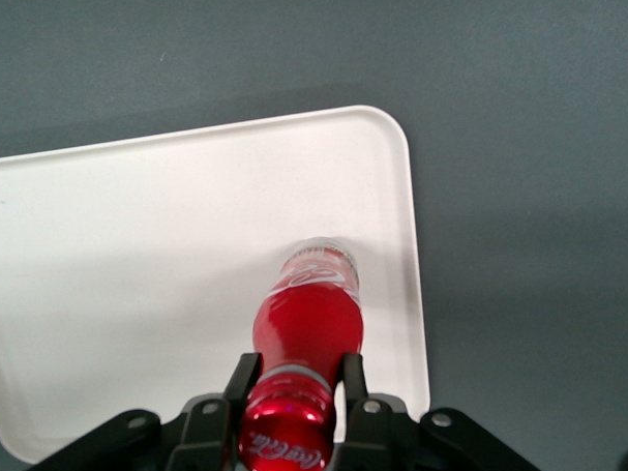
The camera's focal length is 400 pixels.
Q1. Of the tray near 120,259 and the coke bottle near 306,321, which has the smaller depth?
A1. coke bottle

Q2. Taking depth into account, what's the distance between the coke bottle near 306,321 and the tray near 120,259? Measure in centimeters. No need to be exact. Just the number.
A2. 22

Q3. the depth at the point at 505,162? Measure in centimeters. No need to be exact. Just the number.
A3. 29

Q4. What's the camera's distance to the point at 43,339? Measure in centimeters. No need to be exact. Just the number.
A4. 34

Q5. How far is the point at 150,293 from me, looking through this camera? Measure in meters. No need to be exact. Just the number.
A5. 0.33

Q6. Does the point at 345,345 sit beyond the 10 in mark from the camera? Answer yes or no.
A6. No.

